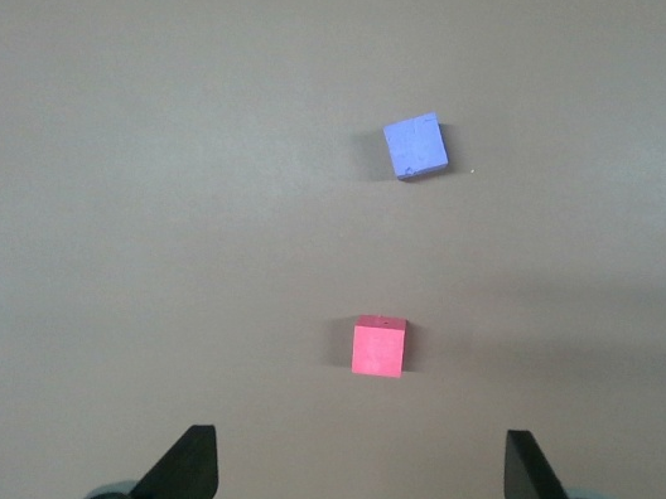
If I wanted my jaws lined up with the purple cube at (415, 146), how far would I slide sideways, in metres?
Right 0.036 m.
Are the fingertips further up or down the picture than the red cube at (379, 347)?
Down.
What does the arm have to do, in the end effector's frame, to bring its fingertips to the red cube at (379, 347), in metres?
Left 0.006 m, down 0.063 m and forward 0.415 m.
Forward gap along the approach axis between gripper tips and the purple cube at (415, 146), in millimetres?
403 mm.
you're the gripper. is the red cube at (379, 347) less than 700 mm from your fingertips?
Yes.
